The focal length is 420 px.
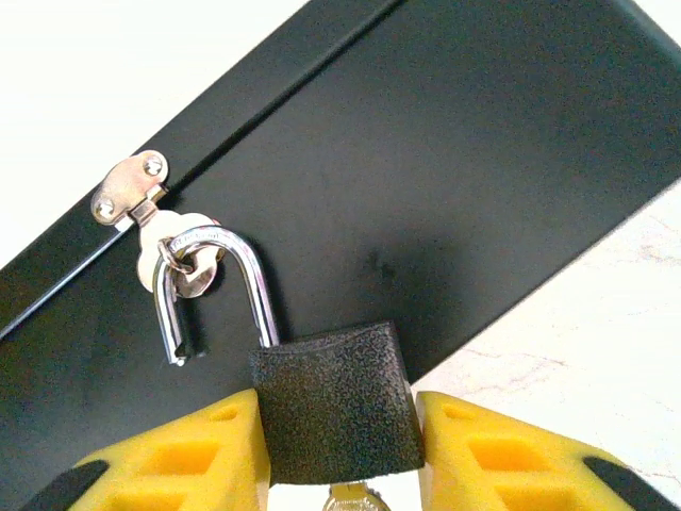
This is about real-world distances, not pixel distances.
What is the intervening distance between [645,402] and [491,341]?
0.091m

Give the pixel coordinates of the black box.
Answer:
(447, 160)

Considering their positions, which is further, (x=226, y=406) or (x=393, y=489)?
(x=393, y=489)

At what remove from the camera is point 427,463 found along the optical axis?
8.0 centimetres

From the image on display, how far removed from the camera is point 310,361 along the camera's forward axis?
0.083 m

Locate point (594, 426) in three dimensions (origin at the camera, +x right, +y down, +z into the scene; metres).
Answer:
(0.152, 0.099, 0.243)

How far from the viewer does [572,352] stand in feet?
0.813

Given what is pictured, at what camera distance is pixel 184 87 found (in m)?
0.307

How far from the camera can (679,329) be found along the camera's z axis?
0.239 m

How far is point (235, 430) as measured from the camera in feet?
0.238

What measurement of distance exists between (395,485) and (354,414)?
21.3cm

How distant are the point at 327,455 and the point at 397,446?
14 mm

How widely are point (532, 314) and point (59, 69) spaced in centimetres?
39.3

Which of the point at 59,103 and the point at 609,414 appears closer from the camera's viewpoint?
the point at 609,414

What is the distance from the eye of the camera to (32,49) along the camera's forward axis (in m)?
0.334

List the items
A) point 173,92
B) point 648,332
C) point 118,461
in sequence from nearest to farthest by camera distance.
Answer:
1. point 118,461
2. point 648,332
3. point 173,92

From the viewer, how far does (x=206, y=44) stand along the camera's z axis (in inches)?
12.09

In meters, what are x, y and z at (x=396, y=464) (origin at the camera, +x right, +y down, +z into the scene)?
(0.012, 0.040, 0.080)
